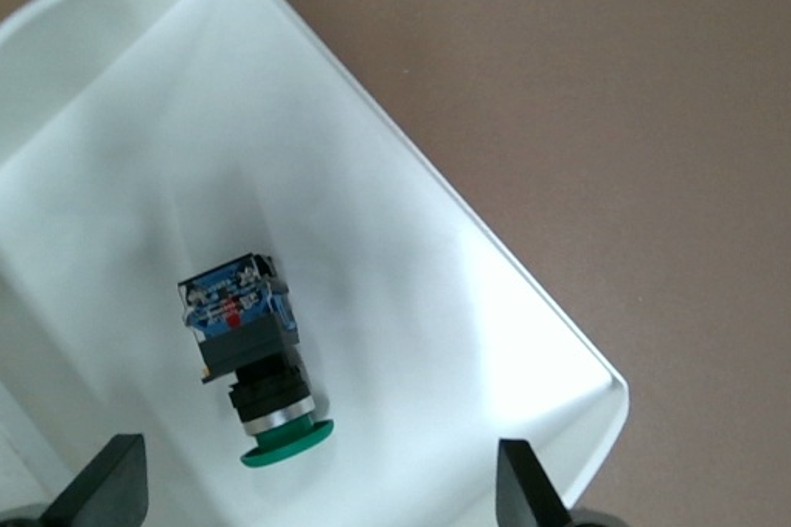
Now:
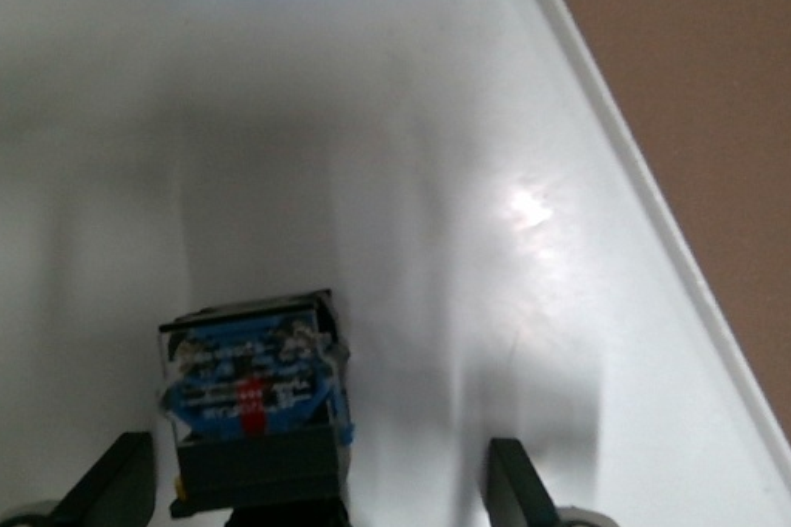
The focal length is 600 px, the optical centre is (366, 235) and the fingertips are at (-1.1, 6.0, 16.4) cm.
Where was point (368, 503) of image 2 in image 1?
[318, 371]
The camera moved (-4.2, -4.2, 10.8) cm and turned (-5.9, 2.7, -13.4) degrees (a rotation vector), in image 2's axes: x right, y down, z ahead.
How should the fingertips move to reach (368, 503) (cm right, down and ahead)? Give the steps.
In image 1: (318, 371)
Lens distortion: small
With the camera's turn undone = (318, 371) rotated by (5.9, -2.7, 13.4) degrees = (268, 291)
Disparity in y = 291 − 503 = -212 px
Pixels from centre = 291 − 235 = 56 px
Depth = (focal length × move down − pixels from centre × move ahead) / disparity = (600 × (-4.2) − 56 × 10.8) / (-212) = (-2520 − 604.8) / (-212) = -3124.8 / (-212) = 14.7 cm
Right of the camera = (x − centre x) × depth / focal length = (368 − 366) × 14.7 / 600 = 0.0 cm
Down from the camera = (y − centre y) × depth / focal length = (503 − 235) × 14.7 / 600 = 6.6 cm
From the fingertips = (right, down, depth) − fingertips = (0.0, 6.6, 14.7) − (-1.1, 6.0, 16.4) = (1.1, 0.6, -1.7) cm
Between the fingers? yes
